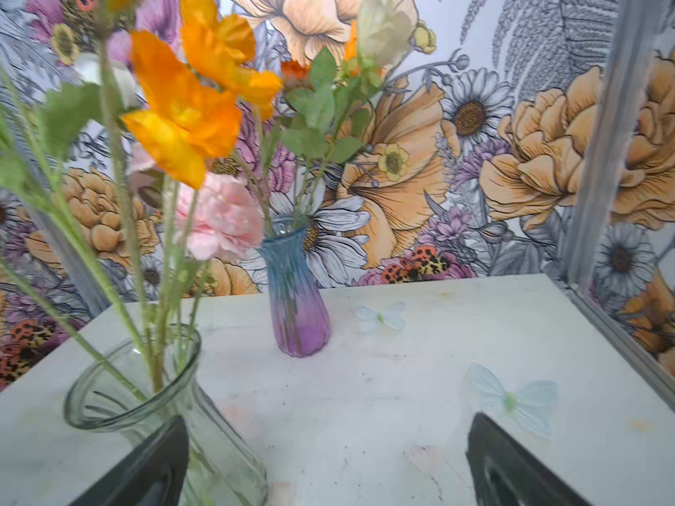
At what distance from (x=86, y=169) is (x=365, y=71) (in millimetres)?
693

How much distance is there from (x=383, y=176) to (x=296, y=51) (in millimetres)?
260

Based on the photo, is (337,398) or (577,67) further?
(577,67)

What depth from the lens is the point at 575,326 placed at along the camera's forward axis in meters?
0.463

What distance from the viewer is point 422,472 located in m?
0.311

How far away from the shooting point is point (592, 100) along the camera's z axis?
49.2 centimetres

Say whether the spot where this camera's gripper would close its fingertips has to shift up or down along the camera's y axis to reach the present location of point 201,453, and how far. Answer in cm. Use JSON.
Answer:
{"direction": "down", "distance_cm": 10.7}

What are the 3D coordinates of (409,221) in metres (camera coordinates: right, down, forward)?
(0.153, -0.060, 0.615)

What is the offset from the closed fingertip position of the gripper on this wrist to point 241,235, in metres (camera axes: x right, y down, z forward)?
(-0.066, -0.067, 0.116)

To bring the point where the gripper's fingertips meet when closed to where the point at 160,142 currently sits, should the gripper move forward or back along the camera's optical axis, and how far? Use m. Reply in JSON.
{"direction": "forward", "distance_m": 0.035}

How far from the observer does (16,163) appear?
181 mm

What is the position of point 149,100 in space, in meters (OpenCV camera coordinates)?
(-0.086, -0.065, 0.129)

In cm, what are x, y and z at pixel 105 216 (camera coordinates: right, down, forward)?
(-59.4, -8.5, 70.7)

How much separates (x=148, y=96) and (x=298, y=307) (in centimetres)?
36.8

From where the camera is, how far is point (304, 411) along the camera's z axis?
39.4 cm

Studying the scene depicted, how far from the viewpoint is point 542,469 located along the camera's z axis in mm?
69

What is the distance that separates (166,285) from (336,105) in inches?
12.16

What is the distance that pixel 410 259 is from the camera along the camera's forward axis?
65.1 centimetres

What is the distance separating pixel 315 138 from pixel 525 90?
38.5cm

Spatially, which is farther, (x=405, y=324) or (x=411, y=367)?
(x=405, y=324)

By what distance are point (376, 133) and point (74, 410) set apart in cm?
54.5

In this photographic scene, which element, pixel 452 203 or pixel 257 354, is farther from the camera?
pixel 452 203

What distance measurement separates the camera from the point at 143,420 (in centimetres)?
18.4

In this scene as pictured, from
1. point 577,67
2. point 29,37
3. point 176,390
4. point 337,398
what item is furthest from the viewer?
point 29,37

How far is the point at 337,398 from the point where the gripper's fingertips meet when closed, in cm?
34.6

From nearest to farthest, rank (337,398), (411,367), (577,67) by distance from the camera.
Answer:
(337,398) < (411,367) < (577,67)

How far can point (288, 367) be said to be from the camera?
46.8cm
